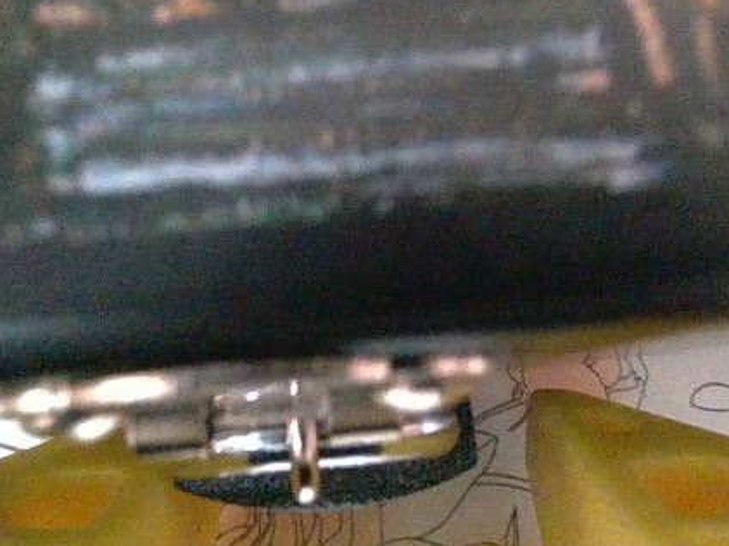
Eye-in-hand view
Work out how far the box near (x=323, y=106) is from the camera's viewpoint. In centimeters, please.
4.6
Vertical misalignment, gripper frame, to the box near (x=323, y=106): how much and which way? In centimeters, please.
5.6 up
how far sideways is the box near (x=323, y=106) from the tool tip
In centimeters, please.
0.4 left
